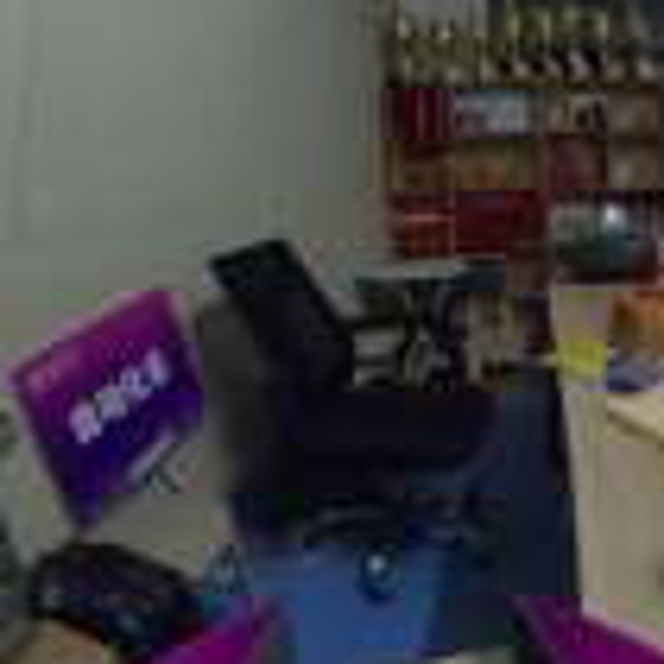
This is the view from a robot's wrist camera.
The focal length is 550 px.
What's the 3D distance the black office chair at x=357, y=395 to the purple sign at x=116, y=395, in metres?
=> 0.78
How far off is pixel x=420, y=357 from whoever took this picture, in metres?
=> 2.68
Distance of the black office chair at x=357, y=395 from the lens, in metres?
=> 1.79
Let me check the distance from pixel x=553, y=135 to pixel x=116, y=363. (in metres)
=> 2.85
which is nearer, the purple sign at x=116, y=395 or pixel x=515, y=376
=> purple sign at x=116, y=395
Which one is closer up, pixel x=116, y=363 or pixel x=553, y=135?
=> pixel x=116, y=363
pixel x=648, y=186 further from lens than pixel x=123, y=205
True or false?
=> true
